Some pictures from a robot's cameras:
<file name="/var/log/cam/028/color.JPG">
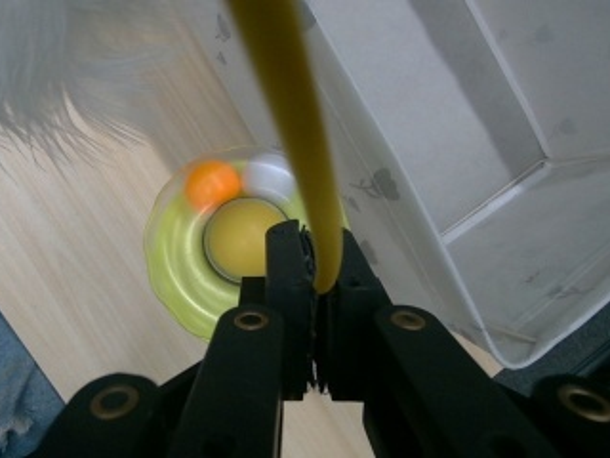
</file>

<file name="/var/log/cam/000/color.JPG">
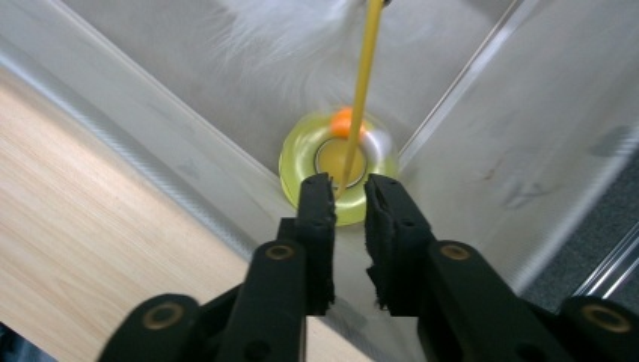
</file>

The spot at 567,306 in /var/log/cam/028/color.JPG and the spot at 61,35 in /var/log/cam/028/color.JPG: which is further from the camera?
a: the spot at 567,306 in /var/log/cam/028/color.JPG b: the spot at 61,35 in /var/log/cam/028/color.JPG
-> b: the spot at 61,35 in /var/log/cam/028/color.JPG
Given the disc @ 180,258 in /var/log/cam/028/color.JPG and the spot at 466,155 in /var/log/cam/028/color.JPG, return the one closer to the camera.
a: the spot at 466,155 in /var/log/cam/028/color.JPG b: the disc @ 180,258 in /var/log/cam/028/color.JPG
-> b: the disc @ 180,258 in /var/log/cam/028/color.JPG
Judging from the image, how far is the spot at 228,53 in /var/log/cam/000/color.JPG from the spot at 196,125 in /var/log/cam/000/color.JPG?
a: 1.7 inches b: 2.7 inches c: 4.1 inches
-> b: 2.7 inches
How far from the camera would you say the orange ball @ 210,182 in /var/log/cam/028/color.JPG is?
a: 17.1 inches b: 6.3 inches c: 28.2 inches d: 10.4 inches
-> b: 6.3 inches
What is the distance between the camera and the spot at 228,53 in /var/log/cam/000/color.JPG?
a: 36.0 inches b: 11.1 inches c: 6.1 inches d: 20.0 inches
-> b: 11.1 inches
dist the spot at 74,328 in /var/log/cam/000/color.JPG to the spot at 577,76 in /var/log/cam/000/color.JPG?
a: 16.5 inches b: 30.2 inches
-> a: 16.5 inches
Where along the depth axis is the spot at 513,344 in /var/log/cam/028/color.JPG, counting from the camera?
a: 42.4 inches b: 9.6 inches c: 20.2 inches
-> b: 9.6 inches
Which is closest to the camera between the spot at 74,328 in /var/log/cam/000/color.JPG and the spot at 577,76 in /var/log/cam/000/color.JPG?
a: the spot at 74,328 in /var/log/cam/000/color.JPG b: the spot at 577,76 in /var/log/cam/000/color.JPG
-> b: the spot at 577,76 in /var/log/cam/000/color.JPG
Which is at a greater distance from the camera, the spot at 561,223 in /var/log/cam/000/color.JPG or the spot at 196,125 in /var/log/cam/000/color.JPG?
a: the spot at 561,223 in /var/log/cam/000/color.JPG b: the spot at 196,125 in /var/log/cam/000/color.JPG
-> b: the spot at 196,125 in /var/log/cam/000/color.JPG
